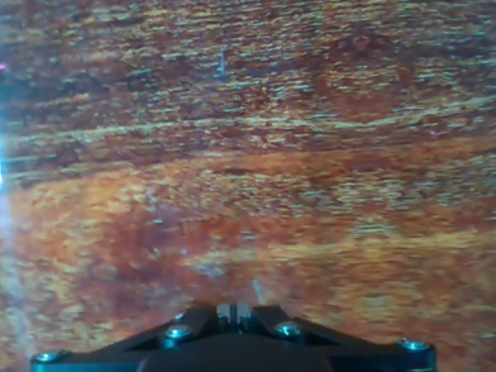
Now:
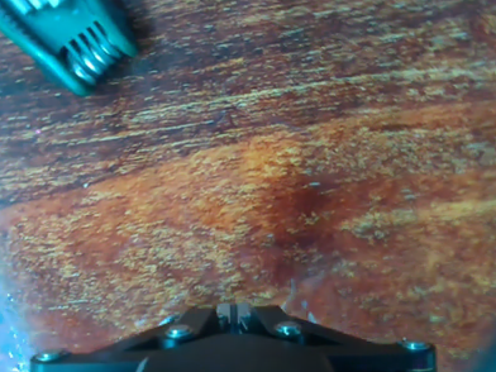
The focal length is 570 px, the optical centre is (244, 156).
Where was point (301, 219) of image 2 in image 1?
[144, 254]
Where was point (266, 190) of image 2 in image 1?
[109, 225]
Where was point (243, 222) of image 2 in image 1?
[85, 255]
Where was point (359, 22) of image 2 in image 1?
[206, 67]
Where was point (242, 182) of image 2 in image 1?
[85, 216]
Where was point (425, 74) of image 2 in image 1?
[268, 122]
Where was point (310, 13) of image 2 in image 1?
[158, 54]
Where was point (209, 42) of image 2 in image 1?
[53, 75]
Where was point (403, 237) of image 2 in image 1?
[241, 275]
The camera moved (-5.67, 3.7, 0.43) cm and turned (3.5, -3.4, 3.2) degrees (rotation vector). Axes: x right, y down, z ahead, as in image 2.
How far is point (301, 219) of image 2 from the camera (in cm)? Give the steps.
Same point in image 1: (144, 254)
Lens distortion: small
With the camera's turn undone = (144, 254) rotated by (-3.5, 3.4, -3.2) degrees = (184, 294)
Parallax in x = 184 - 301 = -117 px
Pixels from centre = 184 - 244 = -60 px
Depth = (focal length * move right - pixels from centre * move ahead) / parallax = (570 * (-5.67) - (-60) * 0.43) / (-117) = (-3231.9 - (-25.8)) / (-117) = -3206.1 / (-117) = 27.4 cm
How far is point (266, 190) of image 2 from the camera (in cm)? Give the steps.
Same point in image 1: (109, 225)
Lens distortion: small
With the camera's turn undone = (109, 225) rotated by (-3.5, 3.4, -3.2) degrees = (148, 266)
Parallax in x = 148 - 266 = -118 px
Pixels from centre = 148 - 244 = -96 px
Depth = (focal length * move right - pixels from centre * move ahead) / parallax = (570 * (-5.67) - (-96) * 0.43) / (-118) = (-3231.9 - (-41.28)) / (-118) = -3190.62 / (-118) = 27.0 cm
